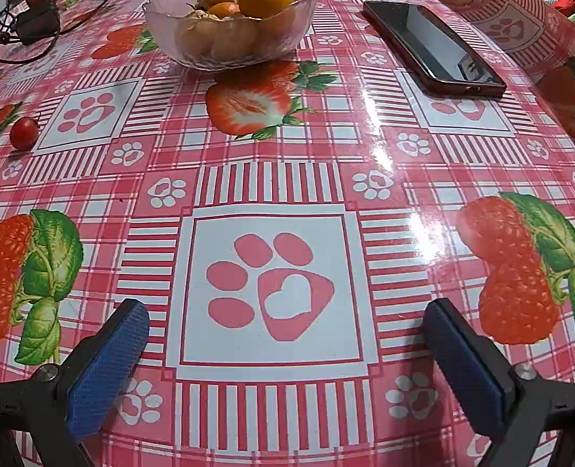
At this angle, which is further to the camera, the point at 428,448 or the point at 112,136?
the point at 112,136

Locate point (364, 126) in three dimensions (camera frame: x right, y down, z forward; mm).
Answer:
(42, -58, 166)

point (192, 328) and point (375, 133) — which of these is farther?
point (375, 133)

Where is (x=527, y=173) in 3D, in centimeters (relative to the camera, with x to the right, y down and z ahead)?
(14.0, -3.3, 15.0)

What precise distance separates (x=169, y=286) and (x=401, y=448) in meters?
0.104

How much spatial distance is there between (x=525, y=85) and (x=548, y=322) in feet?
0.680

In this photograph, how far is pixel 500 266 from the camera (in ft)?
0.399

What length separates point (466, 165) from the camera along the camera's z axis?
0.499 feet

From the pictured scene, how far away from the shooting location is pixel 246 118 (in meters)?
0.169

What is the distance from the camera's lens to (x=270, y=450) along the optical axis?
8.9 centimetres

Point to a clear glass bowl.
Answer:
(230,24)

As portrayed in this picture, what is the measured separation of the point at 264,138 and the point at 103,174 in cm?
8.8

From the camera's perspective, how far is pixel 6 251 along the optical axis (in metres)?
0.125

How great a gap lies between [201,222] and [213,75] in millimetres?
118

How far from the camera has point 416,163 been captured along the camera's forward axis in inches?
5.99

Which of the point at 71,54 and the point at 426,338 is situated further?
the point at 71,54

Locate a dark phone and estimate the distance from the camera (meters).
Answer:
(432,48), 0.204 meters

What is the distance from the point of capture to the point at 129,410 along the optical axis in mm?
93

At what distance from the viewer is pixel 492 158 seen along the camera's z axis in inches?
6.12

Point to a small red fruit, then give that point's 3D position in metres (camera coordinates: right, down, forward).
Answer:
(23, 133), at (-0.174, -0.062, 0.154)
